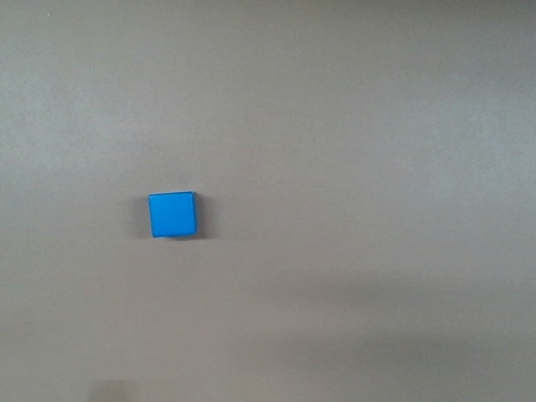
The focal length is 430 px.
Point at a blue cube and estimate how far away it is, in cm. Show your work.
Pixel: (172, 214)
Opposite edges: (149, 217), (198, 213)
Size in the image = sqrt((198 - 149)^2 + (217 - 213)^2) = 49 px
Actual size: about 5.6 cm
Depth = focal length * actual size / size in the image = 430 * 5.6 / 49 = 49.1 cm
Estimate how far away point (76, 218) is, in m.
0.54
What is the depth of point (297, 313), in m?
0.56
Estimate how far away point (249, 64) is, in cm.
50.8
